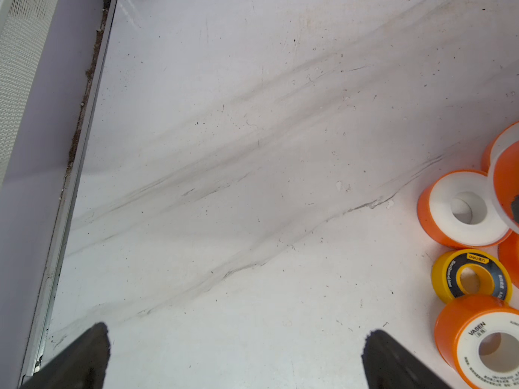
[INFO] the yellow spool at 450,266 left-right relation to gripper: Right.
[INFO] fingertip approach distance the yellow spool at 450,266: 0.124 m.
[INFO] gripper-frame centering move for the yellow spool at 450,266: 0.193 m to the right, 0.071 m down.
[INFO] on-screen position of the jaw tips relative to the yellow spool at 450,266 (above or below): Below.
